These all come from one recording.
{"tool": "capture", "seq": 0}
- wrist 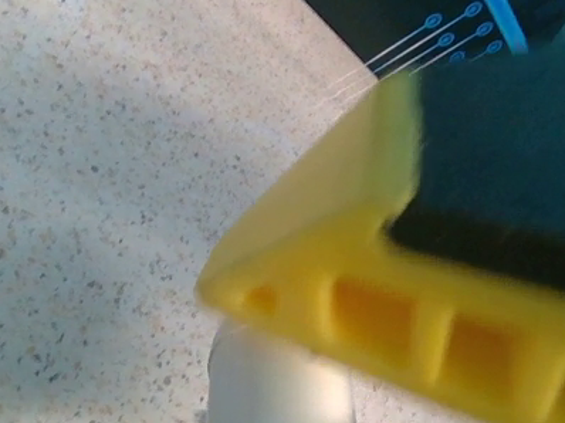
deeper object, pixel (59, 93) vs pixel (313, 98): Pixel (313, 98)
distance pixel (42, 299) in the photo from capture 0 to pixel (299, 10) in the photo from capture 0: 42.0 centimeters
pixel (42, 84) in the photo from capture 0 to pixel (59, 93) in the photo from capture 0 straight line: 0.7 centimeters
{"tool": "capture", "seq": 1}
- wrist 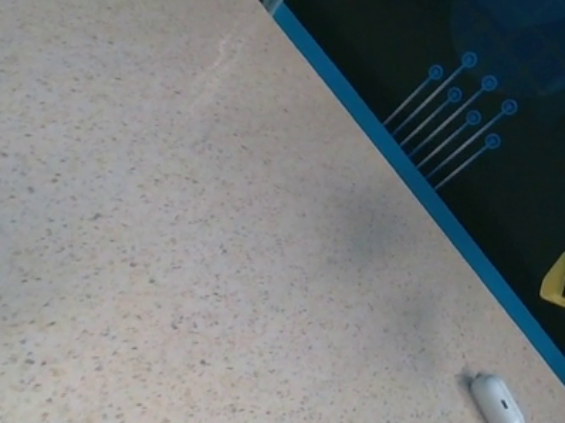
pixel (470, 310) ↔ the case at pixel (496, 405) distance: 12.4 centimeters
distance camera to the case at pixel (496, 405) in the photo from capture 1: 49.3 centimeters
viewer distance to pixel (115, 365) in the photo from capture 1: 33.4 centimeters
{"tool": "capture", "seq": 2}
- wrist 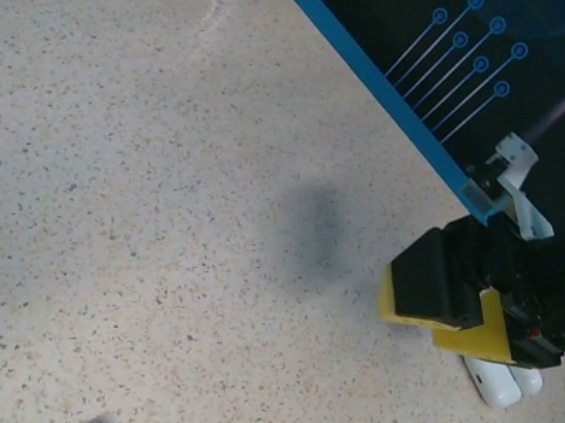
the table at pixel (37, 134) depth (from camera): 38.1 centimeters
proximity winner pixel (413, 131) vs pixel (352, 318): Pixel (352, 318)
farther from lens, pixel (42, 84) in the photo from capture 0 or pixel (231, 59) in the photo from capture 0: Pixel (231, 59) in the photo from capture 0
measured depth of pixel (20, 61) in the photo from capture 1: 44.2 centimeters
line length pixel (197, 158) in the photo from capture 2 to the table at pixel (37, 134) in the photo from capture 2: 12.1 centimeters
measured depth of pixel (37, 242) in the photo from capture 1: 35.6 centimeters
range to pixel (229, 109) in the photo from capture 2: 50.4 centimeters
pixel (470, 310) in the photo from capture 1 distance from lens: 59.4 centimeters
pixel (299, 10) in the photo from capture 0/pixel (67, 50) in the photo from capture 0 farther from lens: Pixel (299, 10) in the photo from capture 0
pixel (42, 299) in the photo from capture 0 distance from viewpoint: 18.0 centimeters
